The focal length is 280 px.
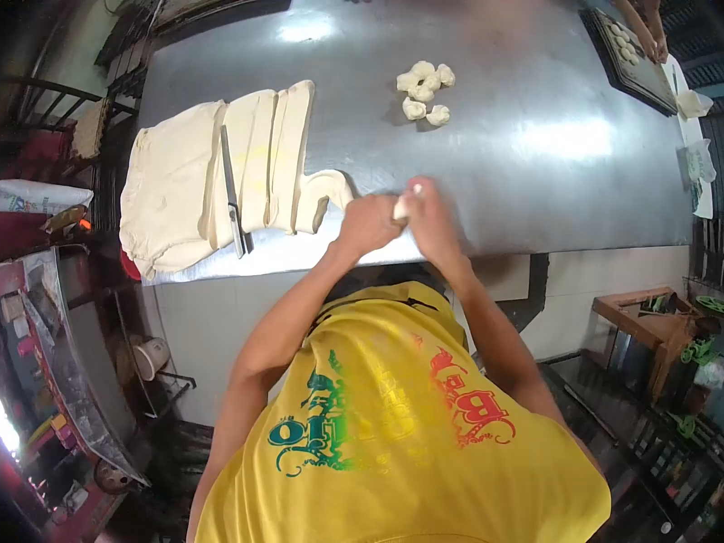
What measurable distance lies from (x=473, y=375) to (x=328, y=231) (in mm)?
413

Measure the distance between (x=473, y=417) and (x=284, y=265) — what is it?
49.2 cm

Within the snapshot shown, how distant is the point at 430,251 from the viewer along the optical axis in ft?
1.27

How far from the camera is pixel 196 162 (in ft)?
1.65

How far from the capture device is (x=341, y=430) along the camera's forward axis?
199 mm

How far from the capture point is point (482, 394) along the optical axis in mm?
214

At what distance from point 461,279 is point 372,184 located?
0.28 metres

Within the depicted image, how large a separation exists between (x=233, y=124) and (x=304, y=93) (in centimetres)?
17.3

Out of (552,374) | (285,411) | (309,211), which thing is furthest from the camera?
(552,374)

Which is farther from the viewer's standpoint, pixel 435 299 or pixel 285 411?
pixel 435 299

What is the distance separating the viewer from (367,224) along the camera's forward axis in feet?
1.32

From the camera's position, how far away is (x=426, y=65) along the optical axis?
475 millimetres

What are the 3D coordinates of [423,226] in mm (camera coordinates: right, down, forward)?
(89, -65, 392)

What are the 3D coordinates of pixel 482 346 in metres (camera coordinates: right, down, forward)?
(0.182, 0.114, 0.382)

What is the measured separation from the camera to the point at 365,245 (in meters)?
0.40

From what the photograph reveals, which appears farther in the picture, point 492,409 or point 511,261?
point 511,261

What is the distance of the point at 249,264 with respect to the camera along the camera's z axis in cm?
58.4

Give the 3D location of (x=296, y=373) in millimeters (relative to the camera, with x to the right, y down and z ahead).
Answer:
(-79, 121, 307)

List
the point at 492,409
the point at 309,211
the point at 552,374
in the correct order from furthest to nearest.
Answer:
1. the point at 552,374
2. the point at 309,211
3. the point at 492,409

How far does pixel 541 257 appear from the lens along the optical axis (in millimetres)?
1386

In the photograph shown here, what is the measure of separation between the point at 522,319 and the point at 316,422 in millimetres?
1633

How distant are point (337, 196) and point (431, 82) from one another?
0.32m
